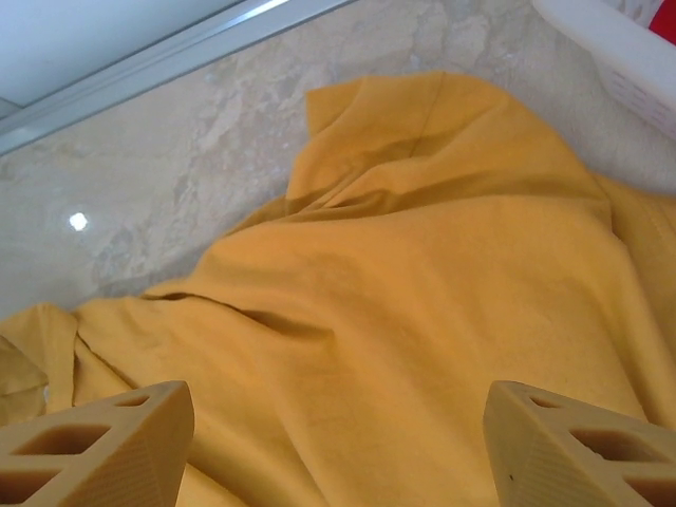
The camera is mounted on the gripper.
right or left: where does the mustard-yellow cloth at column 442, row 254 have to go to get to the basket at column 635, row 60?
Right
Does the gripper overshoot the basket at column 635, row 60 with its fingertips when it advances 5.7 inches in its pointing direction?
Yes
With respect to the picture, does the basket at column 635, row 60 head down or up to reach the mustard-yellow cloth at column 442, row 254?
Down
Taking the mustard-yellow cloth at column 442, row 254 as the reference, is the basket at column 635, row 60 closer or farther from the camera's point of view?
Closer
